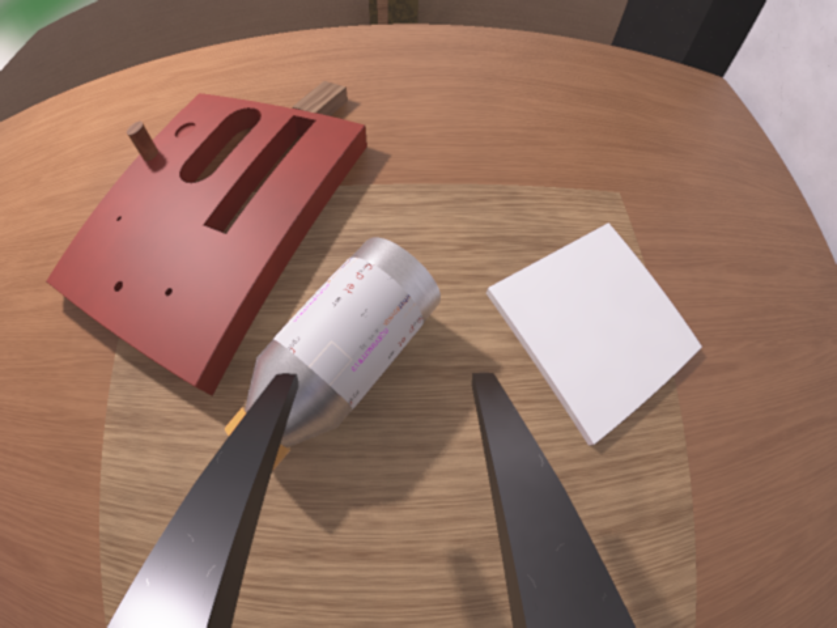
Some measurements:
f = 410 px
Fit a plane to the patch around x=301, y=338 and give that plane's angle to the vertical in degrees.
75

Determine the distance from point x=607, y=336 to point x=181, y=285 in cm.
24.9

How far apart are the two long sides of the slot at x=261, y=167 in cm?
2.1

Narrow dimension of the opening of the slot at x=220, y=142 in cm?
3.4

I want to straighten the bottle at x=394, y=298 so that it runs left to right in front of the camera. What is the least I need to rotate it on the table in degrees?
53

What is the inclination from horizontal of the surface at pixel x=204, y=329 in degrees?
0

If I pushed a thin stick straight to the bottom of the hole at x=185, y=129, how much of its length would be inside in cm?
0.4

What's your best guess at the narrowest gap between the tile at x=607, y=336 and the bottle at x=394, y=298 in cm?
3.6

